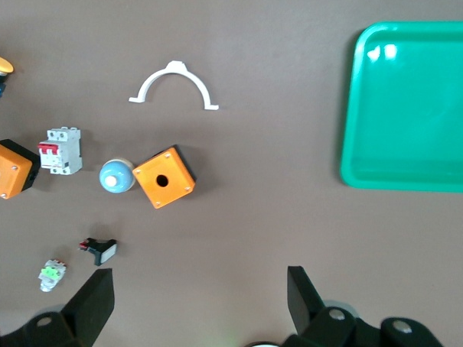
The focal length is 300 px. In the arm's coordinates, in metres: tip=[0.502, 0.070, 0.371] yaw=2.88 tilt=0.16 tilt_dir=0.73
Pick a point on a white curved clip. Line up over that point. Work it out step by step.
White curved clip: pixel (176, 67)
Where the gripper would land: (230, 145)
Error right in the picture ≈ -0.087 m
Error up in the picture ≈ 0.133 m
Picture right, in the arm's axes = (cos(yaw), sin(yaw)) = (cos(2.88), sin(2.88)) = (-0.966, 0.259)
Picture up, in the arm's axes = (-sin(yaw), cos(yaw)) = (-0.259, -0.966)
Move = error right * picture right + error up * picture up = -0.087 * (-0.966, 0.259) + 0.133 * (-0.259, -0.966) = (0.050, -0.151) m
New position = tip + move = (0.502, 0.070) + (0.050, -0.151) = (0.552, -0.081) m
Distance to move = sqrt(0.050^2 + (-0.151)^2) = 0.159 m
Already lined up (within 0.02 m)? 0.159 >= 0.02, so no
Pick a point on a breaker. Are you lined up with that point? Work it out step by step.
Breaker: pixel (60, 150)
Where the gripper would land: (230, 145)
Error right in the picture ≈ -0.276 m
Error up in the picture ≈ 0.005 m
Picture right, in the arm's axes = (cos(yaw), sin(yaw)) = (cos(2.88), sin(2.88)) = (-0.966, 0.259)
Picture up, in the arm's axes = (-sin(yaw), cos(yaw)) = (-0.259, -0.966)
Move = error right * picture right + error up * picture up = -0.276 * (-0.966, 0.259) + 0.005 * (-0.259, -0.966) = (0.265, -0.076) m
New position = tip + move = (0.502, 0.070) + (0.265, -0.076) = (0.767, -0.006) m
Distance to move = sqrt(0.265^2 + (-0.076)^2) = 0.276 m
Lined up (within 0.02 m)? 0.276 >= 0.02, so no
